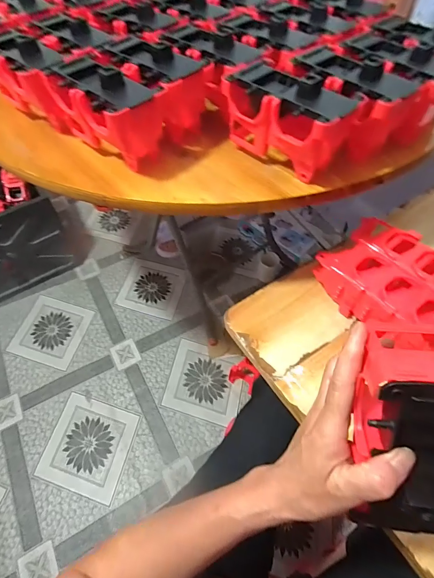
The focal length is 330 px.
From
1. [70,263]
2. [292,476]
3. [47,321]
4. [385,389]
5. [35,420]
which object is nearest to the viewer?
[385,389]

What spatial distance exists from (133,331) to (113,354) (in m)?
0.099

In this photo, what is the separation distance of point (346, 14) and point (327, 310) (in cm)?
45.6

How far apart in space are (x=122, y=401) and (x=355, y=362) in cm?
88.0

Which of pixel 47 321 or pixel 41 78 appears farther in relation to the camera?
pixel 47 321

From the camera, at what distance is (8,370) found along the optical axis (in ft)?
3.358

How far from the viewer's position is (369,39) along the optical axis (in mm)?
444

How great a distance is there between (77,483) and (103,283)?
0.646 meters

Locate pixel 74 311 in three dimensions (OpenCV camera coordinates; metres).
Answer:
(-0.500, 0.078, 1.148)

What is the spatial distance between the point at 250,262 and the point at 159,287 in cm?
35.3

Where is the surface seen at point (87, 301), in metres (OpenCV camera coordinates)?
(-0.461, 0.045, 1.172)

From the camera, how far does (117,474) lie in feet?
2.847

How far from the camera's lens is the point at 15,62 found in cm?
42.1

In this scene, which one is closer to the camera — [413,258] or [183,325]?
[413,258]

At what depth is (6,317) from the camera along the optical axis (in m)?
1.131

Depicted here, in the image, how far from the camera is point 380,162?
43.2cm

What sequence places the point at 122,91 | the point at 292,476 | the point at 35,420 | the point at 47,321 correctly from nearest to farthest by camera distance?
the point at 292,476 < the point at 122,91 < the point at 35,420 < the point at 47,321

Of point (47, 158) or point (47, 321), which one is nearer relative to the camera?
point (47, 158)

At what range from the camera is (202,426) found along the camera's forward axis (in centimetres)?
94.2

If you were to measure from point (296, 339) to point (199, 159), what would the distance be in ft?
0.962

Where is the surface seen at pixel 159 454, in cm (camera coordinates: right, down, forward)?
(-15.7, 45.0, 89.1)

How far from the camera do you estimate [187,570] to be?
272 mm

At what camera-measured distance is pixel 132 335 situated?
1092mm
